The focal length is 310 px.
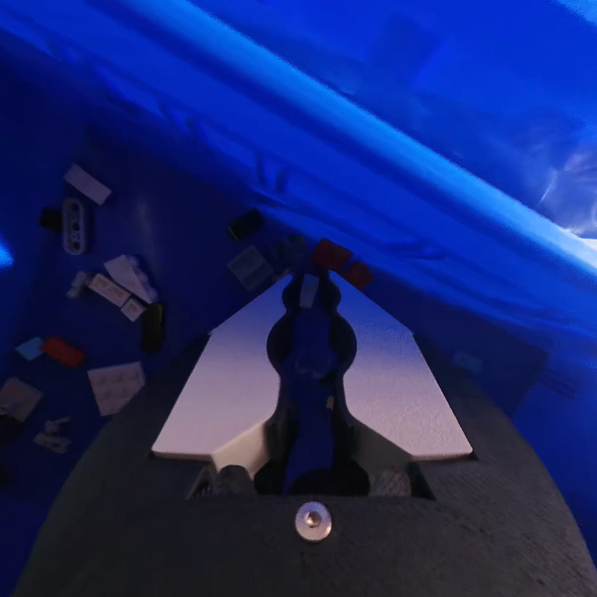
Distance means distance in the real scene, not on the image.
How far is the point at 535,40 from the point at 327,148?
4.7cm

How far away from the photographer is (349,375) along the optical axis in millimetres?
81

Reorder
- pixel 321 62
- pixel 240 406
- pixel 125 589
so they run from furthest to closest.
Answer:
pixel 321 62
pixel 240 406
pixel 125 589

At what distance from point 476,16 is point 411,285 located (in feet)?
0.354

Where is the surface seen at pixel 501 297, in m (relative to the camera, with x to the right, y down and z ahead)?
(0.068, 0.000, 0.101)

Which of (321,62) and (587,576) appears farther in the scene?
(321,62)

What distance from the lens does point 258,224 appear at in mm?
146

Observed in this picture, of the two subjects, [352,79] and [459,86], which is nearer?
[459,86]

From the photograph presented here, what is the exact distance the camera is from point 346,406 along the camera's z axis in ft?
0.240

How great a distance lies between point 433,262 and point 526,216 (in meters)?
0.040

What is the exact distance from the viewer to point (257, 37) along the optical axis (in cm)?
10.3

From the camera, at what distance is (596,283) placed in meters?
0.060

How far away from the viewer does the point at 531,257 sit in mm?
61

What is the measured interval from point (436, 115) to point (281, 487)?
0.607ft

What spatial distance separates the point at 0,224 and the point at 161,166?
6.2 centimetres

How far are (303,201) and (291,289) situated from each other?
4.0cm

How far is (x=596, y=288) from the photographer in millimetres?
62

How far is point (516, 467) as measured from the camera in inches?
2.35

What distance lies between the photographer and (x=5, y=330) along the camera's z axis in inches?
5.67

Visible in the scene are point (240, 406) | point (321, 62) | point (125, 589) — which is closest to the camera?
point (125, 589)

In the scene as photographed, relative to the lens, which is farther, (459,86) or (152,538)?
(459,86)

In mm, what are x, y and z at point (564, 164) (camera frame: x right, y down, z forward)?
(86, -43, 97)

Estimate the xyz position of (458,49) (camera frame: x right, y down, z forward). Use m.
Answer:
(0.037, -0.057, 0.071)
